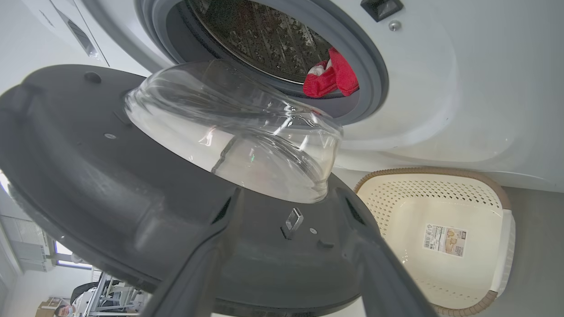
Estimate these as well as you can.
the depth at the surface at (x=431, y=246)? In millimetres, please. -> 500 millimetres.
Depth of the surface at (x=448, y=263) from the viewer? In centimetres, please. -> 45.9 centimetres.
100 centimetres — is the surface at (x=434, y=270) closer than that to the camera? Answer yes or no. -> Yes.
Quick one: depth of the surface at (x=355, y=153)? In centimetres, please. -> 50.9 centimetres.
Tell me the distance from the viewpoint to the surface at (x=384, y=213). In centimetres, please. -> 52.7 centimetres.
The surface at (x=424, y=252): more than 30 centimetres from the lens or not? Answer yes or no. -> Yes.
